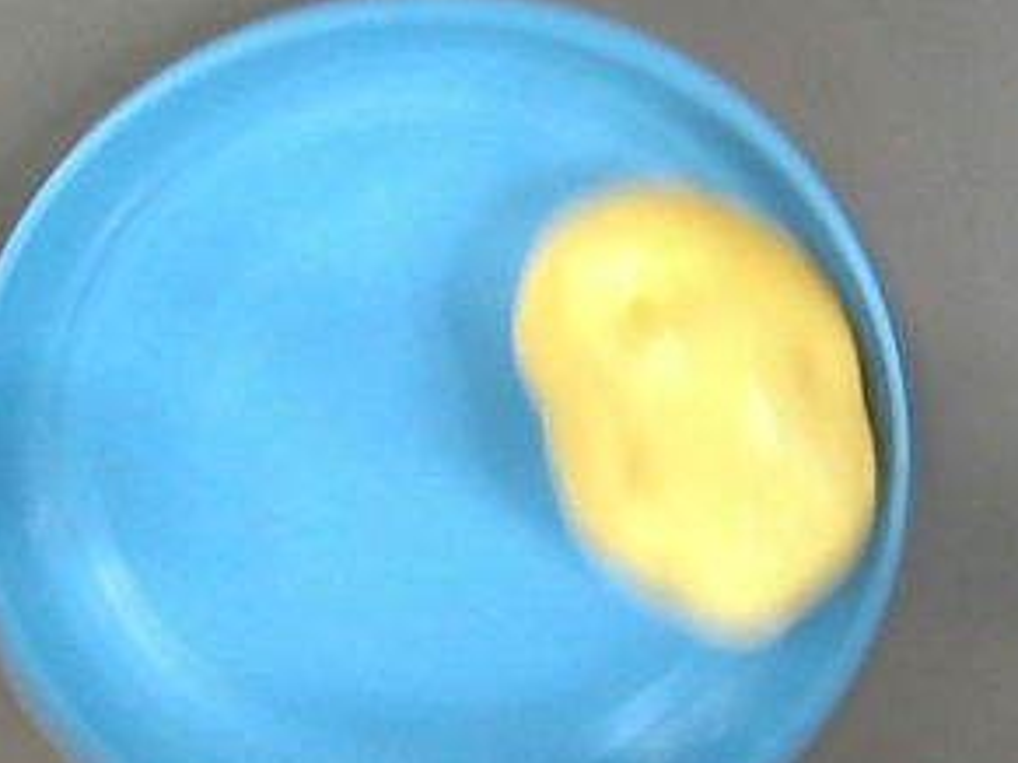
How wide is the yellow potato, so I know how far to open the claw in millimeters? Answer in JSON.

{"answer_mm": 63}

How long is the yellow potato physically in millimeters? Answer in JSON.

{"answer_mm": 94}

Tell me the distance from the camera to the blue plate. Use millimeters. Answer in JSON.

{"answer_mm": 305}

